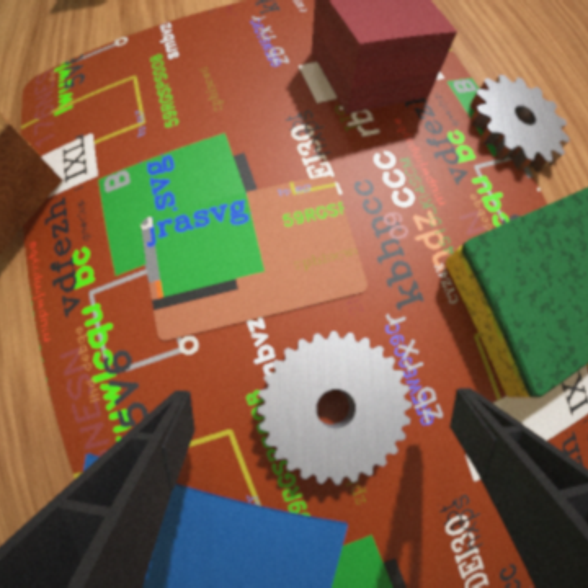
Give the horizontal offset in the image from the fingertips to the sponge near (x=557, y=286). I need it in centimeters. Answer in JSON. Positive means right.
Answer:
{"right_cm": 9.4}
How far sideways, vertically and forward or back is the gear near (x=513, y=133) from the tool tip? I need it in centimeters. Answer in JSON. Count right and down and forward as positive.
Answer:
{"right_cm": 9.7, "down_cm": -9.9, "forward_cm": 7.3}
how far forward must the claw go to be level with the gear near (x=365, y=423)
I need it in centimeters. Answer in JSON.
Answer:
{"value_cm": 0.8}
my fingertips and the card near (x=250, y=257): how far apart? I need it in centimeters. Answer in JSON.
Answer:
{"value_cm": 7.1}
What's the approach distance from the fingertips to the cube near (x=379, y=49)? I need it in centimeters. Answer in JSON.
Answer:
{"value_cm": 5.3}
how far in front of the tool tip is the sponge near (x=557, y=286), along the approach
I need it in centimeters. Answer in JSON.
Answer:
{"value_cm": 2.4}
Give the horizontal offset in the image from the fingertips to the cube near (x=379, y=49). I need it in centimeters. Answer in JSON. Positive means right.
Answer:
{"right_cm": 2.5}
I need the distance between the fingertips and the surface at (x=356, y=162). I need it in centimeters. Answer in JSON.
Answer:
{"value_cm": 11.1}
